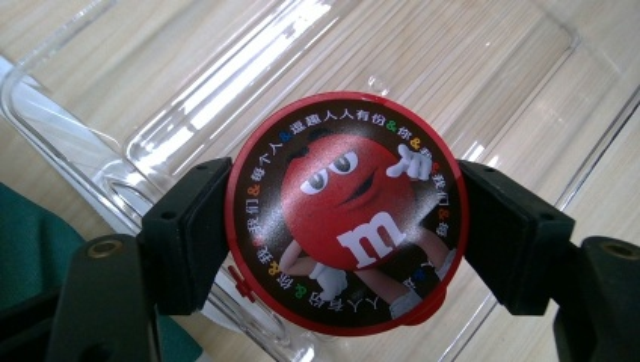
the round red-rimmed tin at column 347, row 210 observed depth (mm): 78
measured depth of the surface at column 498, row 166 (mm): 201
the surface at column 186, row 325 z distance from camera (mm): 166
